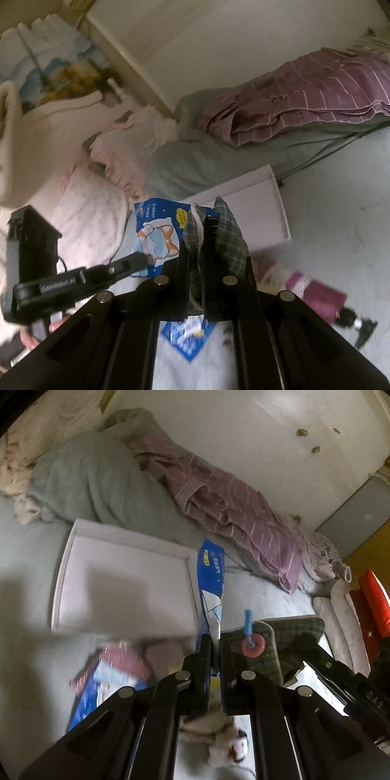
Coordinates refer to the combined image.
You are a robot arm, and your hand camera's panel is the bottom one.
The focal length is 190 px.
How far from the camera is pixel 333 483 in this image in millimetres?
993

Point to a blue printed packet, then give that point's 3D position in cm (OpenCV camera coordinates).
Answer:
(212, 582), at (1.2, -0.2, 12.6)

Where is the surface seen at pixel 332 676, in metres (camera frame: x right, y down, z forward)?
(0.116, 0.079, 0.111)

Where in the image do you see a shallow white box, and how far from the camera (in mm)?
(125, 579), 314 mm

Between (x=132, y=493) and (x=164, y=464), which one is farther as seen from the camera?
(x=164, y=464)

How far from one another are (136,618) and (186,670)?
22.2 cm

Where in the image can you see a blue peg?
(248,624)

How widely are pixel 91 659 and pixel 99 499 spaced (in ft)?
0.922

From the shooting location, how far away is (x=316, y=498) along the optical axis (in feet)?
3.709

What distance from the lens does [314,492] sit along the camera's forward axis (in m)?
1.092

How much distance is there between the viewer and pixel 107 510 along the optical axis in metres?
0.315

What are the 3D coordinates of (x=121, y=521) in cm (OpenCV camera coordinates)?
(-15.2, -12.8, 33.8)

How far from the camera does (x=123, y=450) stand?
0.321 metres

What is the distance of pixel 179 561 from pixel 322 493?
1418 millimetres

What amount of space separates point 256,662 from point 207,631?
0.066m

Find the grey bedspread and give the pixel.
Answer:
(6, 558)

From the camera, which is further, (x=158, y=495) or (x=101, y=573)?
(x=158, y=495)

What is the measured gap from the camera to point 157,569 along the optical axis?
0.368 meters

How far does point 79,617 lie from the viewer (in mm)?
235

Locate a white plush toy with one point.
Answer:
(231,747)

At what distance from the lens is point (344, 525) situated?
110.8cm

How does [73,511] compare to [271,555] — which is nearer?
[73,511]
